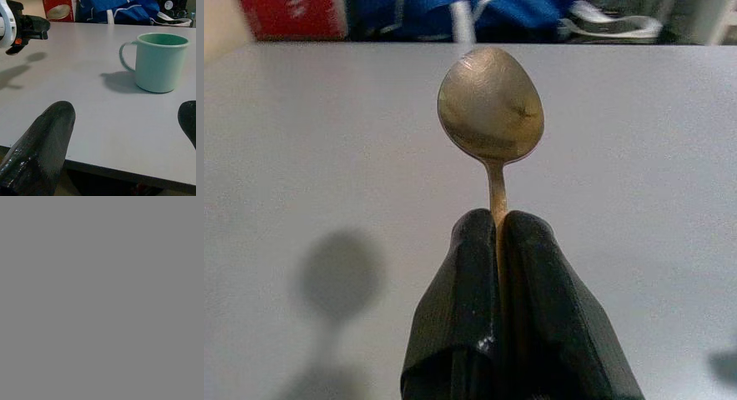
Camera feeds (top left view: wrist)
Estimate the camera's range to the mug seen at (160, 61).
24.6cm
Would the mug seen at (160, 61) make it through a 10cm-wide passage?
Yep
